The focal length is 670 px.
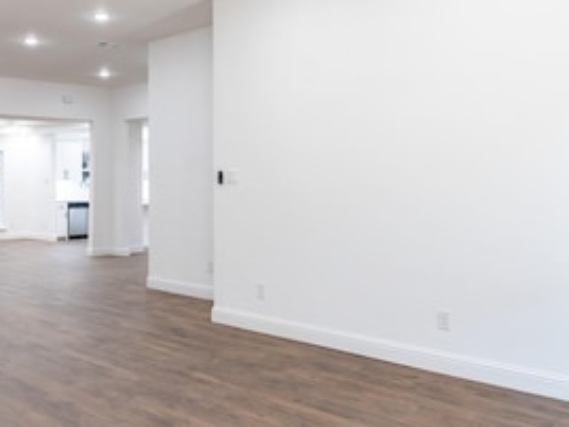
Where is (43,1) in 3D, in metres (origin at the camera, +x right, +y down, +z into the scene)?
(-2.18, -1.93, 5.68)

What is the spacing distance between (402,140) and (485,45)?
79 cm

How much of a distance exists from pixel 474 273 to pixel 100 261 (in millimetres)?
7072

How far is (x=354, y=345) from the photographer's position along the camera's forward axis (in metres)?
5.04

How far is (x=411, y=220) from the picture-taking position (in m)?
4.73

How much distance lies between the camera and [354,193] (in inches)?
197

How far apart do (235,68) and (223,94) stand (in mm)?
252

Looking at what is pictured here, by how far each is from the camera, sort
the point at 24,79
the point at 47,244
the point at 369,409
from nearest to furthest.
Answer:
the point at 369,409, the point at 24,79, the point at 47,244

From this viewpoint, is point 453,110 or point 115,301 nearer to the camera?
point 453,110

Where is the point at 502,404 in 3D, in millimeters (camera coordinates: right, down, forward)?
(1169, 1051, 4078)

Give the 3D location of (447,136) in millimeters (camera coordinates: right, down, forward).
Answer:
(1014, -510, 4545)

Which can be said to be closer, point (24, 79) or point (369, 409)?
point (369, 409)

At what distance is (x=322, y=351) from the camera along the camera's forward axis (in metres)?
5.09

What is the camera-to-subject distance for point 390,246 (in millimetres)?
4838

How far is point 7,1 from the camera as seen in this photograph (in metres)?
5.62

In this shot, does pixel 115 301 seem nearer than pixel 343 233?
No

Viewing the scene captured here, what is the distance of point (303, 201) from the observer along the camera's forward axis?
5.29 m

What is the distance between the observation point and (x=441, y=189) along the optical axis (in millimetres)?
4592

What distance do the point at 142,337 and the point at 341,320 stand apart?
159 centimetres

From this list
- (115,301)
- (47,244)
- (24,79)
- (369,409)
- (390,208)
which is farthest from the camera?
(47,244)

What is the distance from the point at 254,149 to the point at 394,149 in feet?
4.18

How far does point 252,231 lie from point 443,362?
1.82 metres

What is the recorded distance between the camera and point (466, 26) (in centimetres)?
443
